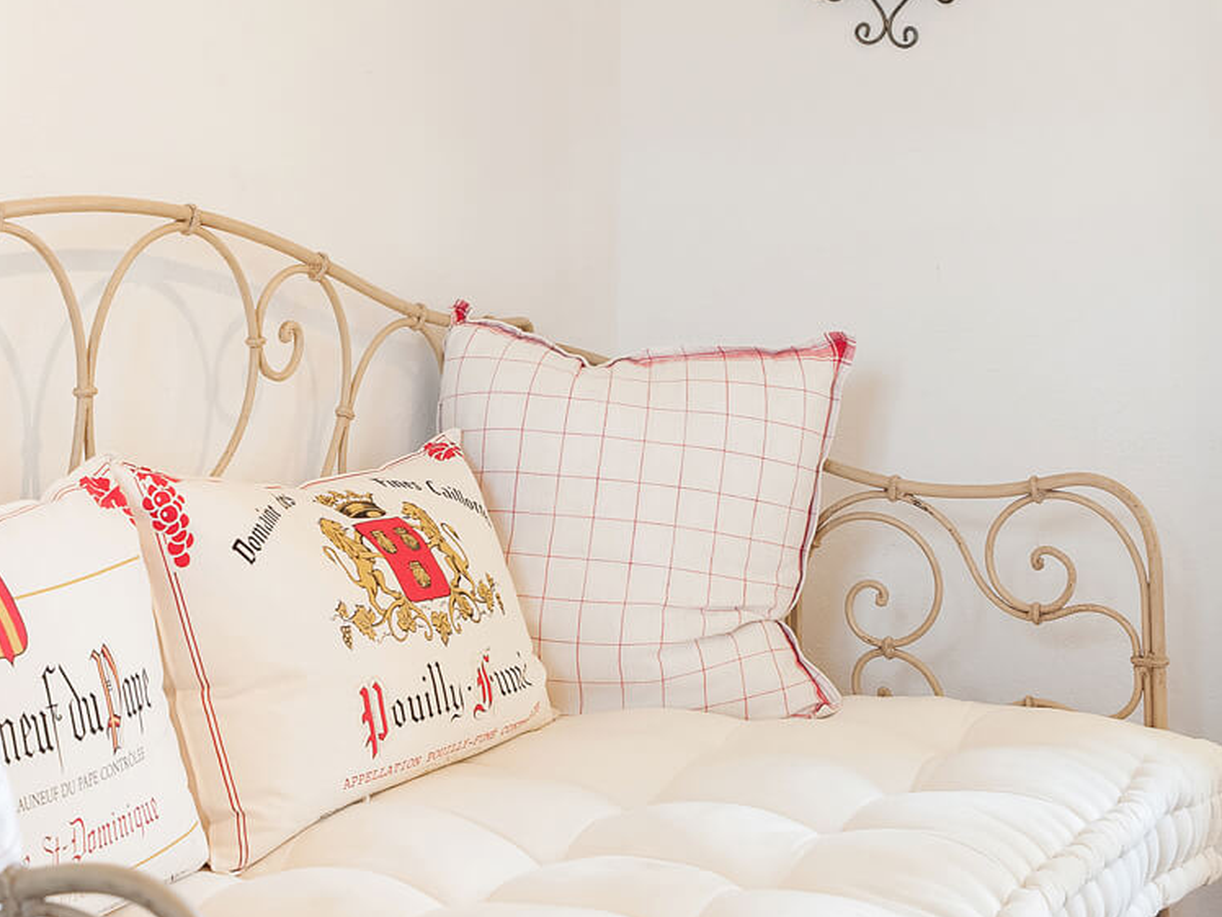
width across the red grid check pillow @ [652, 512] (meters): 0.47
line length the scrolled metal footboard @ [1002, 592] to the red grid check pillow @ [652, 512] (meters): 0.58
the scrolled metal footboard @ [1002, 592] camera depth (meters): 3.79
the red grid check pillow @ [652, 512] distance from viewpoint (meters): 3.44
